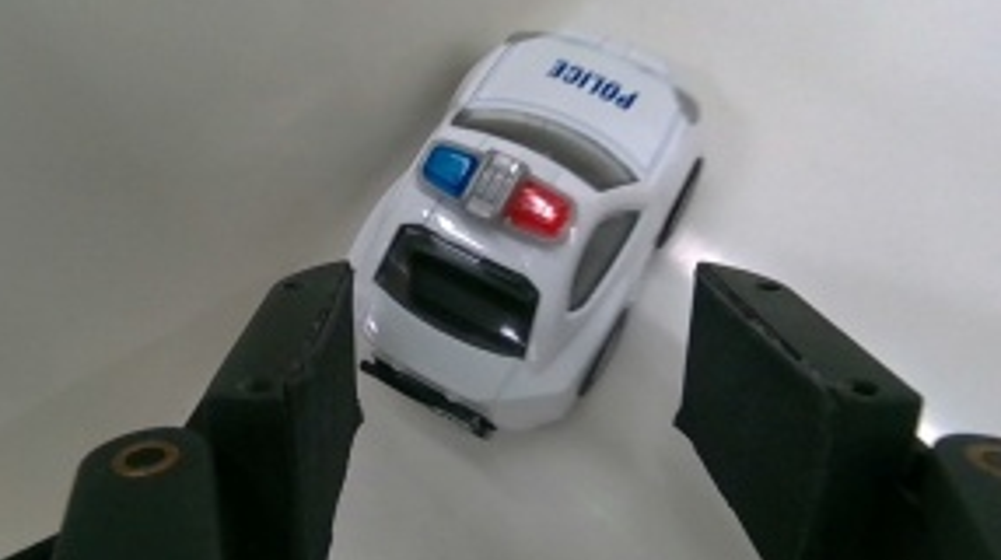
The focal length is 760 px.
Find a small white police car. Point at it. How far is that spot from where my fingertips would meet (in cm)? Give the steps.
Where the fingertips would meet: pixel (517, 323), depth ≈ 11.2 cm
Small white police car: pixel (512, 236), depth ≈ 10.9 cm
Forward = object depth - fingertip depth = 10.9 - 11.2 = -0.3 cm
Right of the fingertips ≈ -0.1 cm
Down from the fingertips ≈ -1.3 cm
Distance = sqrt(forward^2 + right^2 + down^2) = sqrt((-0.3)^2 + (-0.1)^2 + (-1.3)^2) = 1.3 cm
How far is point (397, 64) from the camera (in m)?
0.124
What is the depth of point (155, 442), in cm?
6.9
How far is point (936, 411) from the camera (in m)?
0.120
